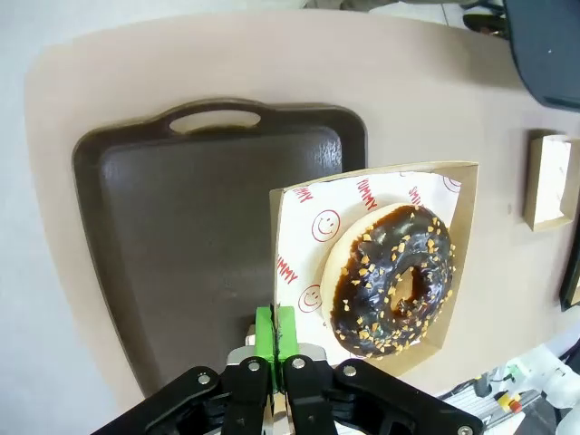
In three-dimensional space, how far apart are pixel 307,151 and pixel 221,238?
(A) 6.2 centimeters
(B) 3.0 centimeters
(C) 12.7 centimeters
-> (C)
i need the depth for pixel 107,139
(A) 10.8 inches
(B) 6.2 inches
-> (A)
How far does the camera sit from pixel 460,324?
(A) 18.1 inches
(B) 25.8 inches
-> (A)
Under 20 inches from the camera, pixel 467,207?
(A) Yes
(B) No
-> (A)
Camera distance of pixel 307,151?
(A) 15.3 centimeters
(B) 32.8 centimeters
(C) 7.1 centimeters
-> (B)
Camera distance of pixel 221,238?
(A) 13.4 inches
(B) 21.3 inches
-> (A)
